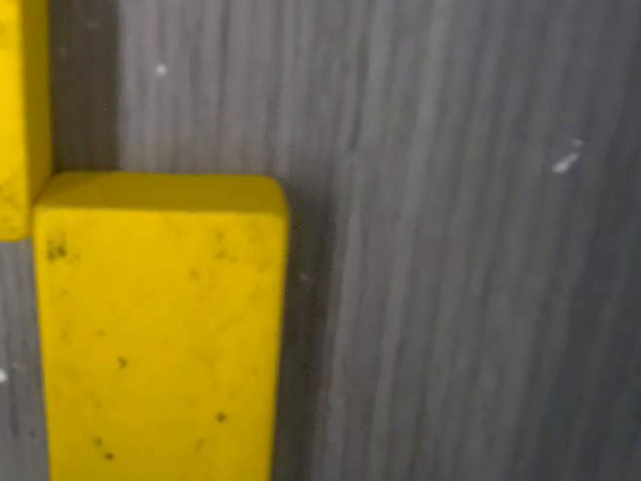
If I'm looking through this camera, how far away is the surface at (76, 429) (metres)?
0.083
If I'm looking through this camera, how far away is the surface at (366, 175) (metres)?
0.091
If I'm looking through this camera, how far away is the surface at (566, 257) (metres)?
0.099
If I'm looking through this camera, how far away is the surface at (66, 47) (metres)?
0.079
If I'm looking through this camera, how far away is the surface at (8, 418) (metres)?
0.096
If I'm looking through this camera, how far away is the surface at (210, 187) (metres)?
0.081
the depth at the surface at (590, 347) (metres)?
0.104
Find the distance between the surface at (66, 47) and the surface at (590, 347). Measure in metres.
0.083
